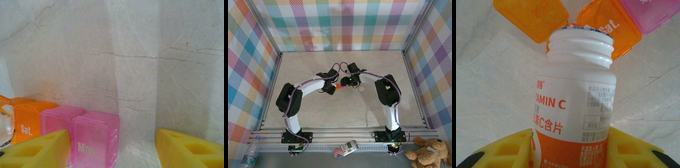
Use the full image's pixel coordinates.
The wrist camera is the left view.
**side-to-side offset of the orange box near (26, 122) from fingertips
(in millimeters) A rough figure will do.**
left: 67

**How far ahead along the tool axis is the orange box near (26, 122) from the TCP (millimeters)? A rough figure will do.**
15

